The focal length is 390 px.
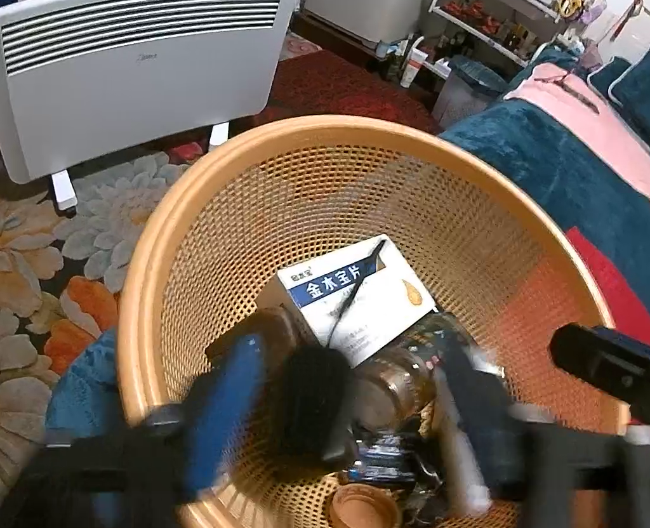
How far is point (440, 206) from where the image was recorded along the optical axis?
10.30 inches

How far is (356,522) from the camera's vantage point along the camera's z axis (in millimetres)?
178

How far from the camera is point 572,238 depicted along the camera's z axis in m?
0.43

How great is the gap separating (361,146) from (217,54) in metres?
0.76

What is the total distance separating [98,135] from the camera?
0.77m

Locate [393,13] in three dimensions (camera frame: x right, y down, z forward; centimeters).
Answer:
(26.9, -103.8, 136.1)

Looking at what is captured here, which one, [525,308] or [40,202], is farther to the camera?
[40,202]

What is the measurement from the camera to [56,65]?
55.0 centimetres

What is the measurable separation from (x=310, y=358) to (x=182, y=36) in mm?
806

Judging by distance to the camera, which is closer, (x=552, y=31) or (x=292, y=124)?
(x=292, y=124)

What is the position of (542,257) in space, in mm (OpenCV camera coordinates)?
(149, -3, 240)

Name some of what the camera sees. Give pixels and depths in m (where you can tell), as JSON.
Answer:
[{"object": "clear glass jar", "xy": [391, 381]}, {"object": "orange lid", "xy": [362, 514], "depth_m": 0.183}]

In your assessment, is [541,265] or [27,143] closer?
[541,265]

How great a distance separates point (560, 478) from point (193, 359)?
159 mm

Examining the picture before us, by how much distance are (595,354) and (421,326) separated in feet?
0.41

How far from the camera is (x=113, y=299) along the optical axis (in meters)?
0.71

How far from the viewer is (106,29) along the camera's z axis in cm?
57.0

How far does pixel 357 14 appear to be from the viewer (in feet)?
4.66
